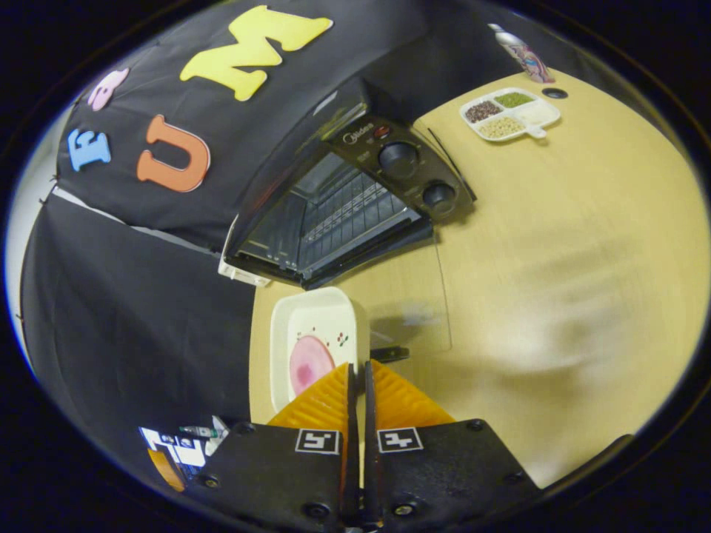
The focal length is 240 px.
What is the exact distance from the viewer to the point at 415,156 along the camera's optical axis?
0.619 feet

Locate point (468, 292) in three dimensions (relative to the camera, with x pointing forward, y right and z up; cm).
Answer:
(24.8, 12.8, -3.3)

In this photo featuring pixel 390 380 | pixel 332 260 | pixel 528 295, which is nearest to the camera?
pixel 390 380

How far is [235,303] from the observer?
0.999 m

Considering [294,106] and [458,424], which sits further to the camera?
[294,106]

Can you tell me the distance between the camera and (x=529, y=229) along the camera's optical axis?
20.9cm

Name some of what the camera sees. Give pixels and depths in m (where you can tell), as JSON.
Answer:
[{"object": "cream tray", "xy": [312, 311], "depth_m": 0.205}, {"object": "wire rack", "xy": [344, 210]}, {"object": "bottle", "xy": [523, 53]}]

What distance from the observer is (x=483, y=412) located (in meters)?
0.174

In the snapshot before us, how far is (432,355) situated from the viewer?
0.250 m

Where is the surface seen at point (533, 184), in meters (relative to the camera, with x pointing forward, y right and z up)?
(0.213, 0.215, 0.114)

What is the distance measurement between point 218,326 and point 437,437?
1.109 m

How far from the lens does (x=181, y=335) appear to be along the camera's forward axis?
0.801 metres

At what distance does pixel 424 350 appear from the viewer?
10.30 inches

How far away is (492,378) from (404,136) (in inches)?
10.64

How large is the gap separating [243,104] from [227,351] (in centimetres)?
107.5

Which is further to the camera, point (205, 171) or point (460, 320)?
point (205, 171)

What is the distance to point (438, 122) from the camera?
374 millimetres

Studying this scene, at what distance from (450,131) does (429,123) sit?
0.277ft
